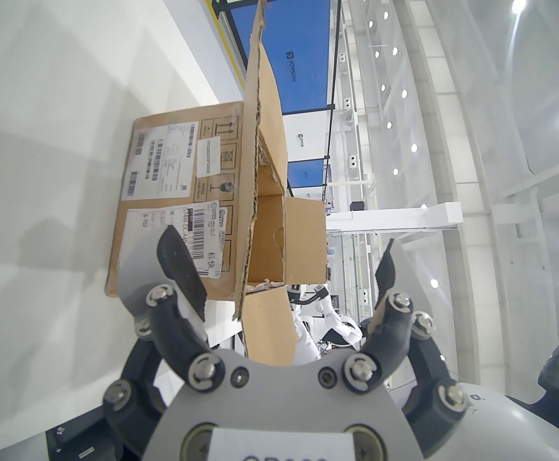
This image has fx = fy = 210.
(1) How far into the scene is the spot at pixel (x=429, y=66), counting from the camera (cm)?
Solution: 442.5 cm
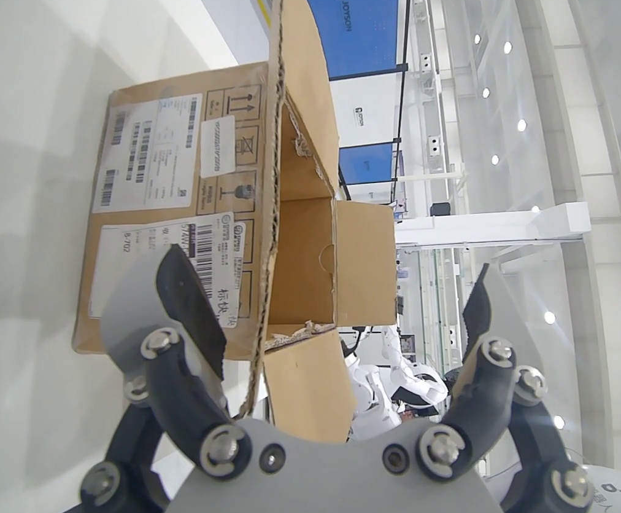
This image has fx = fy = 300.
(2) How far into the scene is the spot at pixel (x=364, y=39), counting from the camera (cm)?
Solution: 251.8 cm
